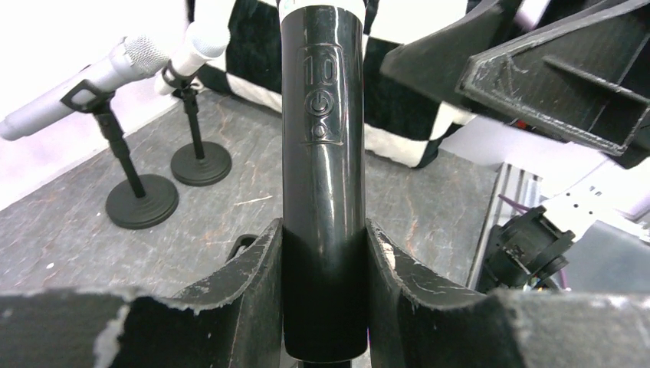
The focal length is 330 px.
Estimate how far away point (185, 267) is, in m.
0.501
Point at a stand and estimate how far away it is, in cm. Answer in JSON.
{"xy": [142, 198], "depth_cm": 55.0}
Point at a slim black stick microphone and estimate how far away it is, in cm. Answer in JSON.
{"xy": [323, 243], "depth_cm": 11.5}
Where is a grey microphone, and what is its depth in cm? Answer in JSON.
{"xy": [139, 57], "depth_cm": 37.1}
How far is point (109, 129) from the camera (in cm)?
43.7
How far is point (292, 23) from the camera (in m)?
0.128
